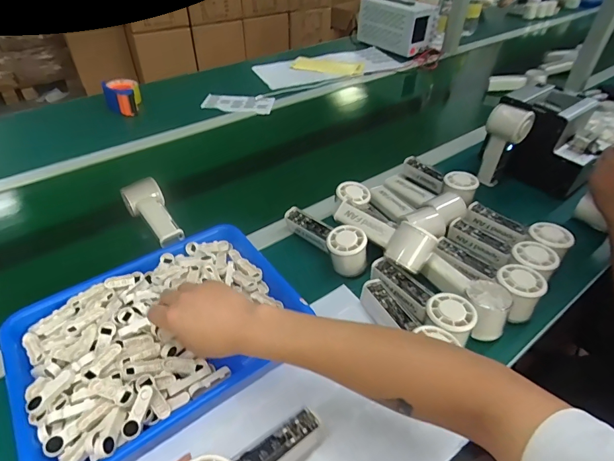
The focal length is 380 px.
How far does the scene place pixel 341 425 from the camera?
1.338 feet

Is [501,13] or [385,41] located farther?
[501,13]

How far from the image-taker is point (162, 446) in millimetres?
387

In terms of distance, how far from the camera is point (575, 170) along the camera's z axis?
0.702 metres

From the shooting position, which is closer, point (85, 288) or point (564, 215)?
point (85, 288)

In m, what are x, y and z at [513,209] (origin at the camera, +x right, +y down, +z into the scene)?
(0.411, -0.043, 0.766)

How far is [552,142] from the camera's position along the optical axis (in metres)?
0.715

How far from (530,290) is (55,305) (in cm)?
61.4

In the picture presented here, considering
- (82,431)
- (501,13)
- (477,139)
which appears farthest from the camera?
(501,13)

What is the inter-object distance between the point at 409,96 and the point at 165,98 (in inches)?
36.67

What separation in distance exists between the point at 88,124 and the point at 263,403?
35.19 inches

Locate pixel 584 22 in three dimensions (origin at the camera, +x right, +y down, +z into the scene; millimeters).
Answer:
(1347, -1013, 1866)

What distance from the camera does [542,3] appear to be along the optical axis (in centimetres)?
178.6

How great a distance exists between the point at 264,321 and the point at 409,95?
4.420 feet

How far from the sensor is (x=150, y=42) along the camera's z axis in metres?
2.378

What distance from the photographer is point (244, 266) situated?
0.557 m

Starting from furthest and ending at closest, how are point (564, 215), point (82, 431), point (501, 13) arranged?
point (501, 13) > point (564, 215) > point (82, 431)

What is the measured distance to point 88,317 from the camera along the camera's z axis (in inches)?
18.41

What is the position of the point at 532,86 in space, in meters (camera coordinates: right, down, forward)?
(0.452, -0.289, 0.770)

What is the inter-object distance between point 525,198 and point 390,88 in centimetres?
82.4

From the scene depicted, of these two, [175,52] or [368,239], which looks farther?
[175,52]

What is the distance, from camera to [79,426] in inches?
14.99

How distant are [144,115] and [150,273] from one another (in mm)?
639
